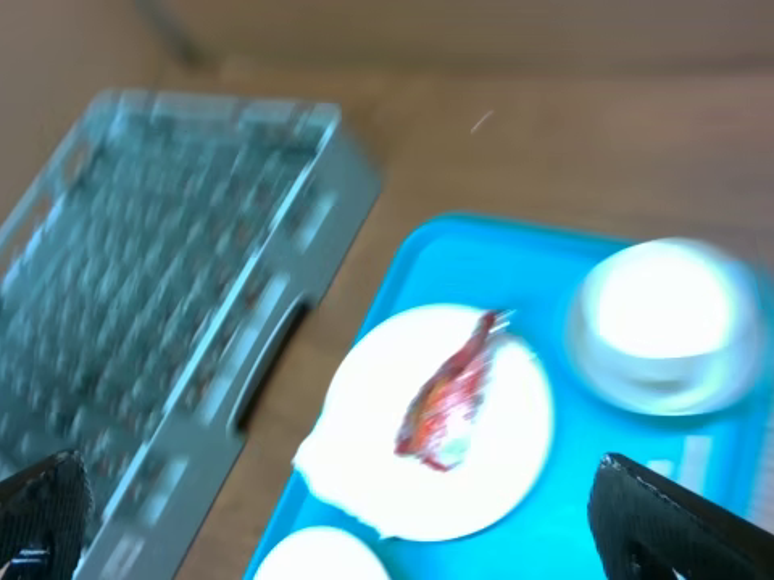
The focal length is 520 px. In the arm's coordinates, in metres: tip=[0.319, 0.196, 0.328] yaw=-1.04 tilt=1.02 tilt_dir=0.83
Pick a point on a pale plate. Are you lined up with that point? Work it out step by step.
Pale plate: pixel (423, 505)
Spot straight below the gripper: (549, 558)
Offset right in the image ≈ -0.084 m
Offset up in the image ≈ 0.038 m
Image right, in the arm's axes = (cos(yaw), sin(yaw)) = (cos(-1.04), sin(-1.04)) = (0.506, -0.862)
Image up, in the arm's axes = (-sin(yaw), cos(yaw)) = (0.862, 0.506)
Move = offset right × image right + offset up × image up = -0.084 × (0.506, -0.862) + 0.038 × (0.862, 0.506) = (-0.010, 0.092) m
Goal = tip + move = (0.319, 0.196) + (-0.010, 0.092) = (0.309, 0.288) m
Length of the move = √((-0.010)² + 0.092²) = 0.093 m
Lined up (within 0.02 m)? 0.093 ≥ 0.02, so no
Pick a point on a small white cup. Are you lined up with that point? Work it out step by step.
Small white cup: pixel (661, 316)
Spot straight below the gripper: (549, 558)
Offset right in the image ≈ 0.097 m
Offset up in the image ≈ 0.126 m
Image right, in the arm's axes = (cos(yaw), sin(yaw)) = (cos(-1.04), sin(-1.04)) = (0.506, -0.862)
Image up, in the arm's axes = (-sin(yaw), cos(yaw)) = (0.862, 0.506)
Move = offset right × image right + offset up × image up = 0.097 × (0.506, -0.862) + 0.126 × (0.862, 0.506) = (0.158, -0.020) m
Goal = tip + move = (0.319, 0.196) + (0.158, -0.020) = (0.477, 0.176) m
Length of the move = √(0.158² + (-0.020)²) = 0.159 m
Lined up (within 0.02 m)? 0.159 ≥ 0.02, so no
